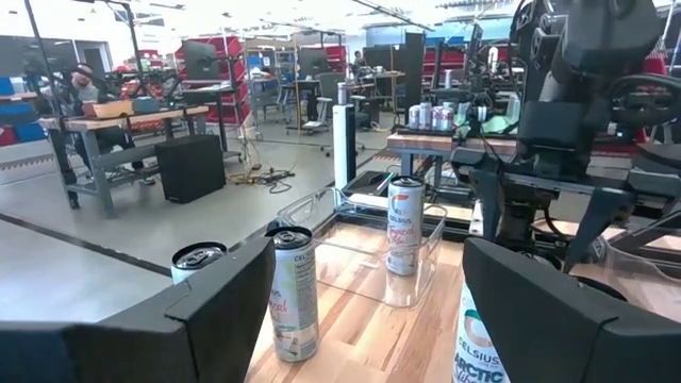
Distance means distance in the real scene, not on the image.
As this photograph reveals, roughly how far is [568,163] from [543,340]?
291 millimetres

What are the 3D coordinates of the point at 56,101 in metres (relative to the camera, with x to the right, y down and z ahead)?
(-2.501, -0.811, 2.982)

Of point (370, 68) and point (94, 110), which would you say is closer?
point (94, 110)

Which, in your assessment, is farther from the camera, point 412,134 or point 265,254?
point 412,134

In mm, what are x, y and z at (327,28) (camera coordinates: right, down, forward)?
(-216, -2311, 4774)

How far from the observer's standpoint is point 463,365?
298 millimetres

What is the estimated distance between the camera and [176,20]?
437.6cm

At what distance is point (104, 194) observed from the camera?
3.067 m

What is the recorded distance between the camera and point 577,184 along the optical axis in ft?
0.991

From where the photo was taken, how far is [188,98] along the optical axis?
12.103 feet

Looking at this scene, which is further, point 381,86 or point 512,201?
point 381,86

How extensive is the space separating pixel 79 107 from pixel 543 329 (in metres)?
3.907

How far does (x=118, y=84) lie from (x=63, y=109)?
0.527 meters

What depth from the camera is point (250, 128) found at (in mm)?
4987

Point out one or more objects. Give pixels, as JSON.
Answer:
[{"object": "clear bin", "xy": [362, 261]}]

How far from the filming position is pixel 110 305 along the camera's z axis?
1936 mm

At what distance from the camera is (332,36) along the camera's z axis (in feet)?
15.924

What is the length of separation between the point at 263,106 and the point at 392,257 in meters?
5.166
